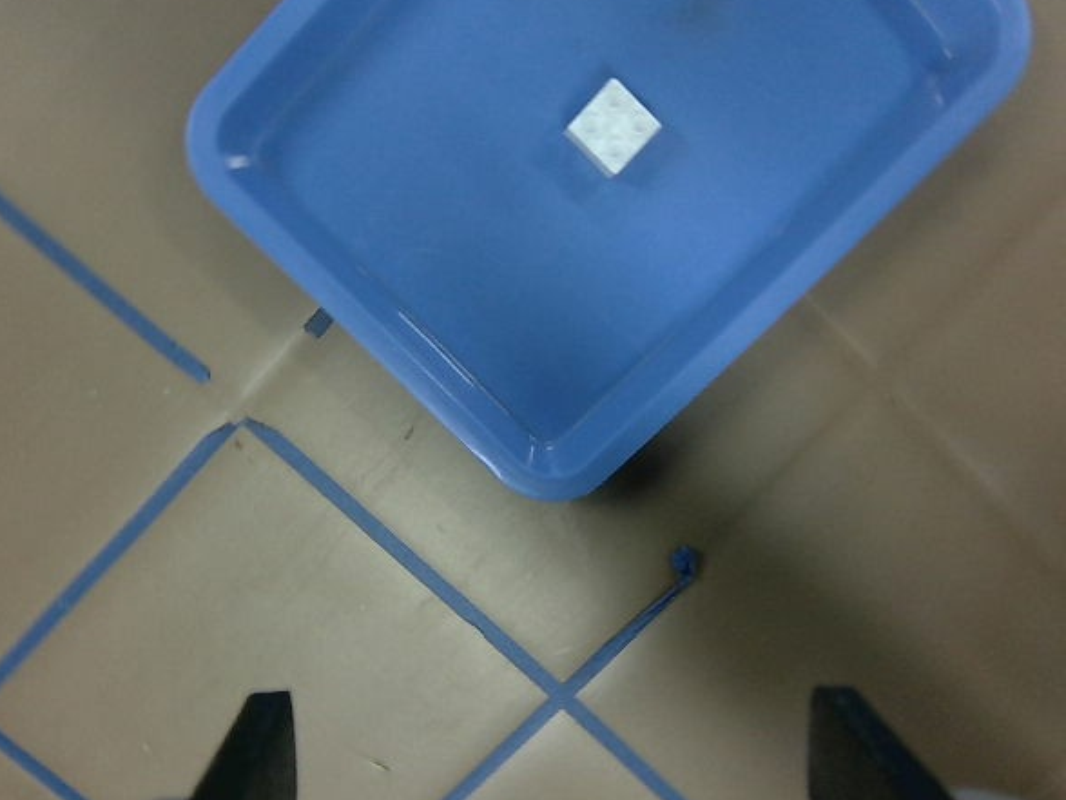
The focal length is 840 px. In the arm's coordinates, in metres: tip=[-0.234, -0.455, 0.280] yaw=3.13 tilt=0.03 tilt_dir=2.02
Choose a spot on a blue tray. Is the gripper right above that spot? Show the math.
Blue tray: at (555, 302)
Where the gripper would land: (512, 438)
Error right in the image ≈ 0.024 m
Error up in the image ≈ 0.067 m
Image right, in the arm's axes = (cos(yaw), sin(yaw)) = (cos(3.13), sin(3.13)) = (-1.000, 0.012)
Image up, in the arm's axes = (-sin(yaw), cos(yaw)) = (-0.012, -1.000)
Move = error right * image right + error up * image up = 0.024 * (-1.000, 0.012) + 0.067 * (-0.012, -1.000) = (-0.025, -0.067) m
Target = tip + move = (-0.234, -0.455) + (-0.025, -0.067) = (-0.259, -0.522) m
Length of the move = sqrt((-0.025)^2 + (-0.067)^2) = 0.072 m
Lined up (within 0.02 m)? 0.072 >= 0.02, so no
